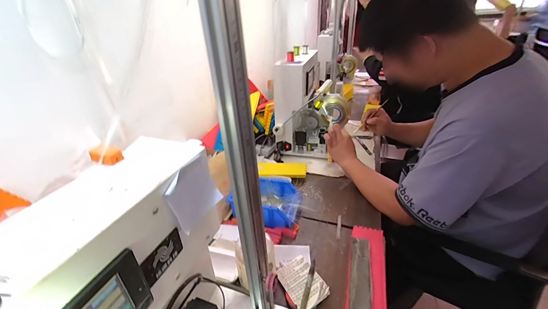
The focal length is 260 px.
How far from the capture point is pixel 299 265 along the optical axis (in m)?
0.551

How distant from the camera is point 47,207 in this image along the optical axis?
25.4 cm

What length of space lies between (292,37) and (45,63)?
155.4 centimetres

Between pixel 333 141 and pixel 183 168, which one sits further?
pixel 333 141

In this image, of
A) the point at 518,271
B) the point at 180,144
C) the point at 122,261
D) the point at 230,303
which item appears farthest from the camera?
the point at 518,271

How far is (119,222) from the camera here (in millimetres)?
236

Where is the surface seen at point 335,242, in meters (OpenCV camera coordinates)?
(0.149, 0.214, 0.624)

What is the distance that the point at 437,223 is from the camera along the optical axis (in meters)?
0.585

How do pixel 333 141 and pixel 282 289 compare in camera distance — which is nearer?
pixel 282 289

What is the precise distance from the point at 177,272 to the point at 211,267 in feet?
0.551

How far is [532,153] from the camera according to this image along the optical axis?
22.93 inches

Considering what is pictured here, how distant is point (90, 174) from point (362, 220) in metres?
0.607

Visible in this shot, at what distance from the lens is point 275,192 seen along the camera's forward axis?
721mm

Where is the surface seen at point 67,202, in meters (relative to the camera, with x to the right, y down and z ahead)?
(-0.208, 0.049, 0.256)

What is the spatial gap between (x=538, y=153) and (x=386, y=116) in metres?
0.375

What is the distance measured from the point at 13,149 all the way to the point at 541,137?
3.368 ft

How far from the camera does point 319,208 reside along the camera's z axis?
72.7 centimetres

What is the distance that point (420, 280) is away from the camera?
0.761 m

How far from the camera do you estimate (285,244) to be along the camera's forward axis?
63.8cm

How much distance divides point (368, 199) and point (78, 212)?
0.666m

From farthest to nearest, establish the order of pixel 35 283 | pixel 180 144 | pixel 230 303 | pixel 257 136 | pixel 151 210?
pixel 257 136
pixel 230 303
pixel 180 144
pixel 151 210
pixel 35 283

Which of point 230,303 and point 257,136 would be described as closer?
point 230,303

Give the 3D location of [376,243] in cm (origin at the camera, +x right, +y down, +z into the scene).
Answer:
(24.0, 20.7, 60.1)
